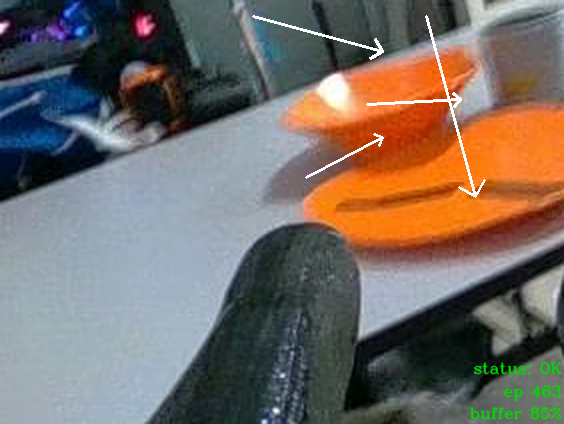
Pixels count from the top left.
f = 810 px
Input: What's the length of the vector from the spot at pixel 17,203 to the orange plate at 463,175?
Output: Roughly 582 mm.
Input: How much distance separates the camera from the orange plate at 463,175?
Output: 598 mm.
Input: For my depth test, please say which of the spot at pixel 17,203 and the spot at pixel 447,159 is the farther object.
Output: Farther: the spot at pixel 17,203
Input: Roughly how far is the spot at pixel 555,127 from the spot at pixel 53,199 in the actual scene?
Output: Estimated: 571 mm.
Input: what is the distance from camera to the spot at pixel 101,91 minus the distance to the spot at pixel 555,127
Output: It's 686 mm farther away.
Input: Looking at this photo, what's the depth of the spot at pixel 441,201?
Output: About 556 mm from the camera.
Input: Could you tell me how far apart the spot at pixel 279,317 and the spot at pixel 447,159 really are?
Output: It's about 574 mm.
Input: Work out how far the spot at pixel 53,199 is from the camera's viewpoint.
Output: The camera is 943 mm from the spot at pixel 53,199.
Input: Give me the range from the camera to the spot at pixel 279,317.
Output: That's 76 mm.
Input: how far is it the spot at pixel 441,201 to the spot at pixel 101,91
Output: 842 mm
